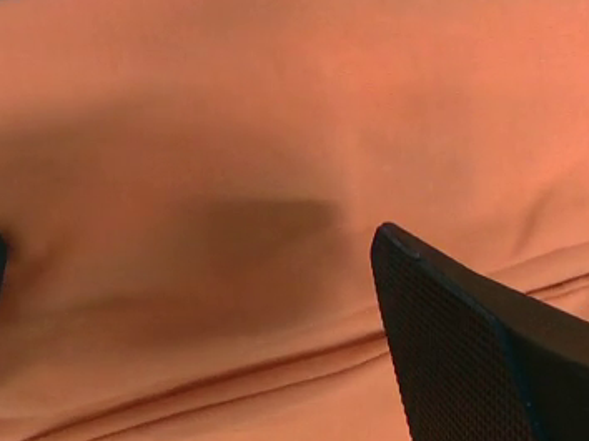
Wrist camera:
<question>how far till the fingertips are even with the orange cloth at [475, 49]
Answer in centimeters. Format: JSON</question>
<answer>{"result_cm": 3.9}</answer>
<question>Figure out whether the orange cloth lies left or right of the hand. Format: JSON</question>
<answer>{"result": "right"}</answer>
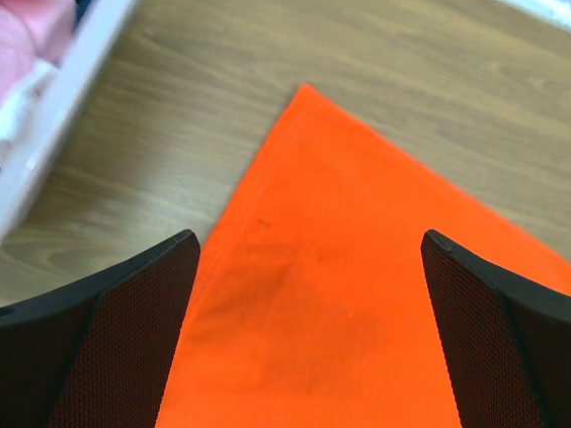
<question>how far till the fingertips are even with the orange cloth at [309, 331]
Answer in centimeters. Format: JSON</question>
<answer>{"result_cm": 2.5}</answer>
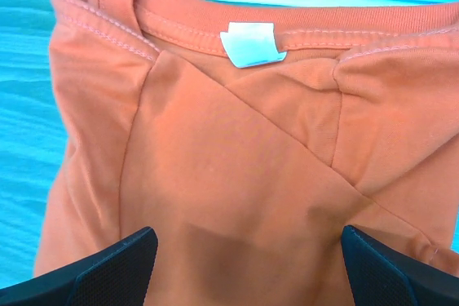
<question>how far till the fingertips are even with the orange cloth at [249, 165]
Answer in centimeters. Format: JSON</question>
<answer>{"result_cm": 3.1}</answer>
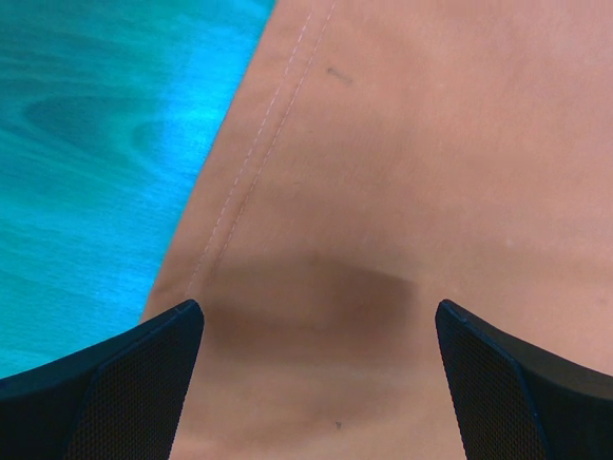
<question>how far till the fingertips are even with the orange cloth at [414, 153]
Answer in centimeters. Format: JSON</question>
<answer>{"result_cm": 4.7}</answer>
